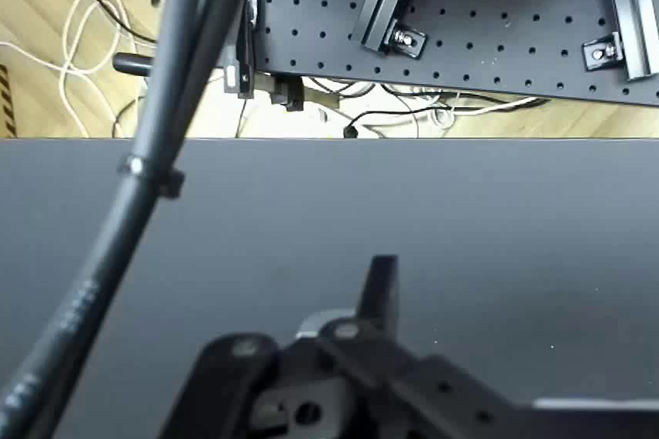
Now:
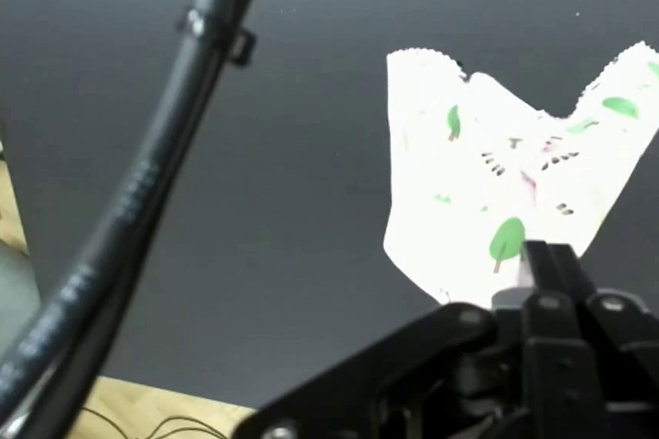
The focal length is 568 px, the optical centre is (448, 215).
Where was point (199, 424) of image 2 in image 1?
out of view
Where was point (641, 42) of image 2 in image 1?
hidden
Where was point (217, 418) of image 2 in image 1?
out of view
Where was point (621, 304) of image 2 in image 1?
on the gripper
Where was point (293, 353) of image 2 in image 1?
out of view
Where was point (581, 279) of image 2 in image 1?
on the gripper
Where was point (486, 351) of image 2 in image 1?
on the gripper
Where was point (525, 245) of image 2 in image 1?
moved
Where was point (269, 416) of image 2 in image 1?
on the gripper
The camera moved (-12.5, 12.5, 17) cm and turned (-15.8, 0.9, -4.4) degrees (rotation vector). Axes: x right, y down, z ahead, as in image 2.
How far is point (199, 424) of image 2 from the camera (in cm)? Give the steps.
Match in image 1: out of view, so can't triangulate
Estimated depth ≈ 218.9 cm
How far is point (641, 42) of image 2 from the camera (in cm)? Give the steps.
Match in image 1: hidden, so can't triangulate
Estimated depth ≈ 44.7 cm
